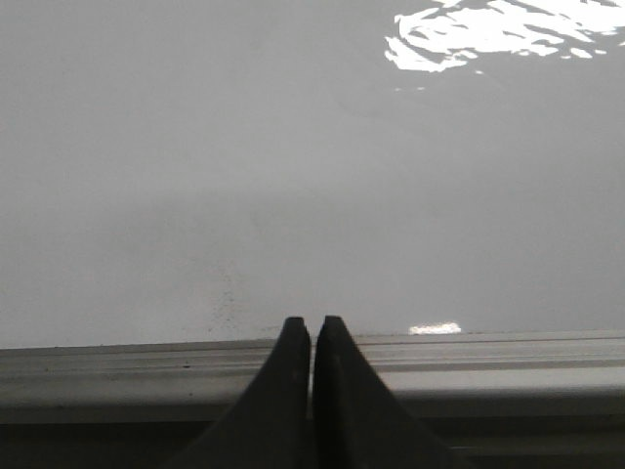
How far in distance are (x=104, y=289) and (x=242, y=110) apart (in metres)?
0.083

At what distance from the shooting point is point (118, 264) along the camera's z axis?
177 mm

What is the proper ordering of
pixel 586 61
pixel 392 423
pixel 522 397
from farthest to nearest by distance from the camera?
pixel 586 61 > pixel 522 397 > pixel 392 423

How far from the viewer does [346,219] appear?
6.66 inches

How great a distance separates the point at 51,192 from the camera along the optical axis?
0.184 metres

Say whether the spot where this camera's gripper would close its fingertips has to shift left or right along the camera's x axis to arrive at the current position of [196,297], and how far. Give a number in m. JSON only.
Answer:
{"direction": "left", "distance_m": 0.041}

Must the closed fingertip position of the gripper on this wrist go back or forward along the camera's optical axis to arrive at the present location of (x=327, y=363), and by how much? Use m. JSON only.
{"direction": "back", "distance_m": 0.026}

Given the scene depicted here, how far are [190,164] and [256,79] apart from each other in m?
0.040

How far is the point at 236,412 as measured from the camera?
7.4cm

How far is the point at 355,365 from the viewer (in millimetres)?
89

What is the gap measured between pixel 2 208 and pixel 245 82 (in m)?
0.104

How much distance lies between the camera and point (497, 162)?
6.52 inches

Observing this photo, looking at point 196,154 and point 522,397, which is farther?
point 196,154

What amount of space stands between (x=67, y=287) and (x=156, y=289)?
1.33 inches

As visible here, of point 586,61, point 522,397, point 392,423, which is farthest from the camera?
point 586,61

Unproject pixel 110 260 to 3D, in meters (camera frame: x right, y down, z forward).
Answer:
(-0.074, 0.017, 0.177)

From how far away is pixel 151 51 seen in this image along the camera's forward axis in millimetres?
187

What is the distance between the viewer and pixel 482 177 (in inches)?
6.52

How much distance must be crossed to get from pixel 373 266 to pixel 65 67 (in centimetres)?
14.1

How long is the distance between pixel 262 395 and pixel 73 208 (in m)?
0.135

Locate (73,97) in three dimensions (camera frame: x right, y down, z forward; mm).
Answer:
(-93, -45, 188)

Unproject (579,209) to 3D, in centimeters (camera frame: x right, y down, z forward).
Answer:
(8.8, -0.2, 16.0)

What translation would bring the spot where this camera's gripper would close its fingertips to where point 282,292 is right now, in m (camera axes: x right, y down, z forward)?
(-0.010, -0.006, 0.052)

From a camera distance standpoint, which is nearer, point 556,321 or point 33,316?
point 556,321

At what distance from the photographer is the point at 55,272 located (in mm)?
179

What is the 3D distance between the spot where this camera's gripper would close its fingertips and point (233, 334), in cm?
6.0
